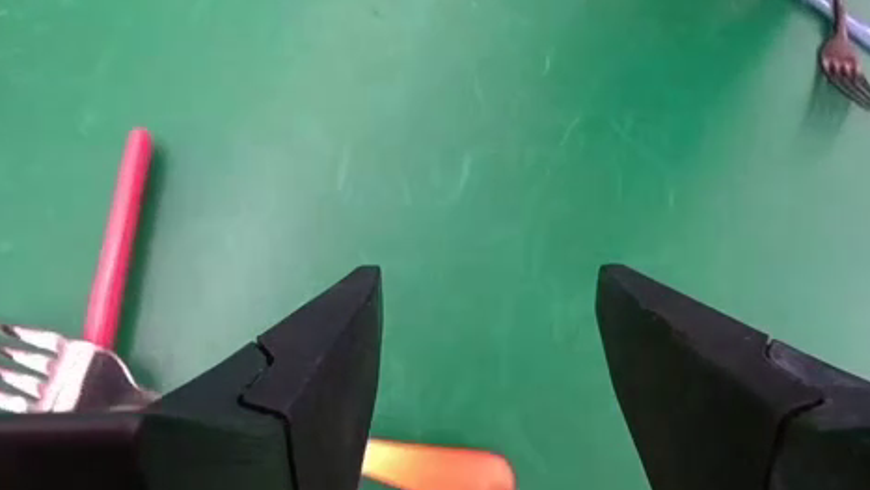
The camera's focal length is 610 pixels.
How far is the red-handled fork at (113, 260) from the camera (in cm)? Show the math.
Physical span ≈ 7.9 cm
Opposite edges: (97, 345), (139, 130)
Span in pixels = √((139 - 97)² + (345 - 130)²) = 219 px
Distance = focal length · physical span / span in pixels = 610 · 7.9 / 219 = 22.0 cm
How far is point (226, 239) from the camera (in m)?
0.234
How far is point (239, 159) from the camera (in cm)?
24.5
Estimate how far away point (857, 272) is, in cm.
26.9
